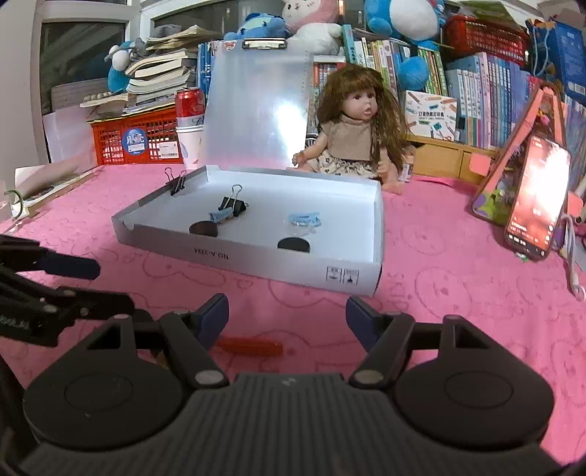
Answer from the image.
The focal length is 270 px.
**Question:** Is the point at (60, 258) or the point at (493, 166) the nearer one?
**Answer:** point at (60, 258)

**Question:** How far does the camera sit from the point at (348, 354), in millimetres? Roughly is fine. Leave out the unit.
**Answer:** 173

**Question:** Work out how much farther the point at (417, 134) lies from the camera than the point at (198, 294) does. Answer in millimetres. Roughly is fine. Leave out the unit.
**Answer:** 280

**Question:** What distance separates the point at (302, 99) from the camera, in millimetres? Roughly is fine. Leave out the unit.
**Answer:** 509

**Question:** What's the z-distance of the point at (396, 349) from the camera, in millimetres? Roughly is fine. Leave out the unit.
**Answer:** 68

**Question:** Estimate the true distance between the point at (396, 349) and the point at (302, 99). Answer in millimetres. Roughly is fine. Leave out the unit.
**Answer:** 537

